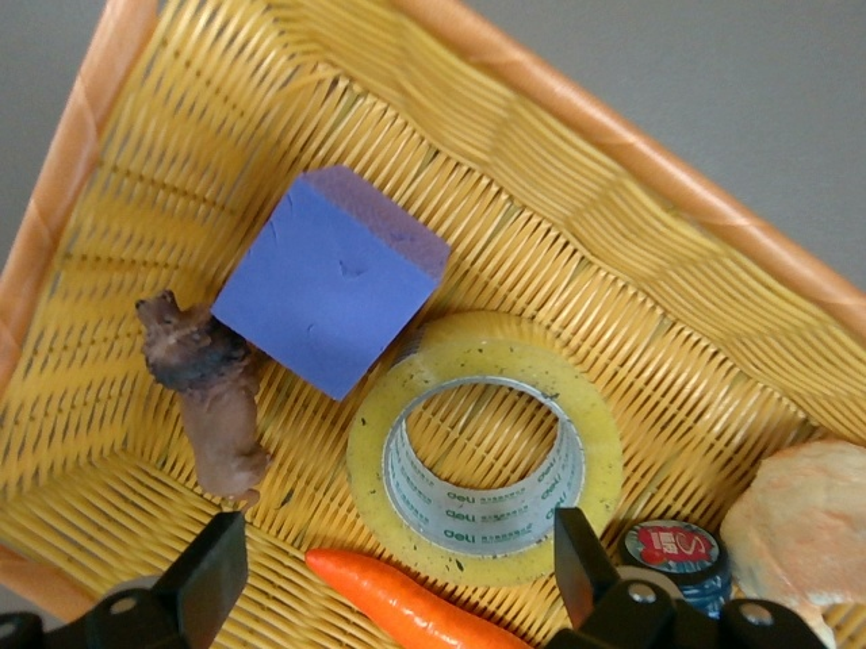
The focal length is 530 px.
### If the image is rotated 180 degrees, which side of the tape does the purple cube at <328, 294> end up on: right or left?
right

### If the robot pushed the tape sideways toward the purple cube at <328, 294>, would it push to the right or left, as seen by the camera?
left

